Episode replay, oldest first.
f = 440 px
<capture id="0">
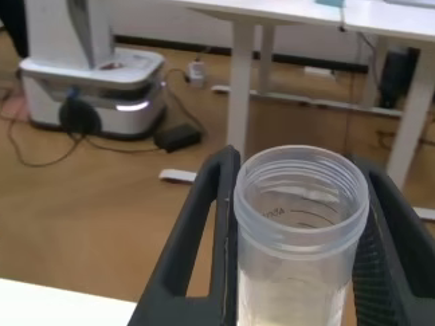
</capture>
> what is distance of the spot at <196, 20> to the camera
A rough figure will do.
Approx. 10 ft.
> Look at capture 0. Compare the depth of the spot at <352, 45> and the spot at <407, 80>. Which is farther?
The spot at <352, 45>.
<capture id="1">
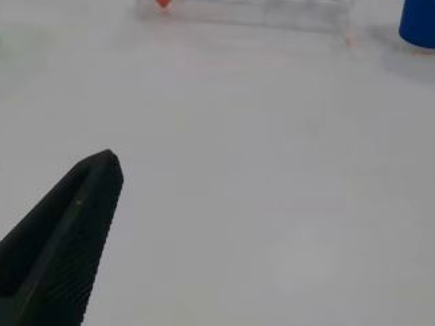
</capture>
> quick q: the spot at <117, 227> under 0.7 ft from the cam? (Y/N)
N.
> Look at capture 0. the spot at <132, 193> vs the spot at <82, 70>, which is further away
The spot at <82, 70>.
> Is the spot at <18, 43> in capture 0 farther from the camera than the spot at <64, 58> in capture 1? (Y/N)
Y.
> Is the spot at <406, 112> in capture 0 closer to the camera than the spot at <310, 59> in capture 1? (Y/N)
N.
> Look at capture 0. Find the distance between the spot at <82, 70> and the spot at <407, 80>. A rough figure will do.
Approx. 6 ft.
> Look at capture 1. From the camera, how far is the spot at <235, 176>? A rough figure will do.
Approx. 1 ft.
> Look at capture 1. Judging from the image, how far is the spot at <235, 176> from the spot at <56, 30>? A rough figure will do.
Approx. 1 ft.
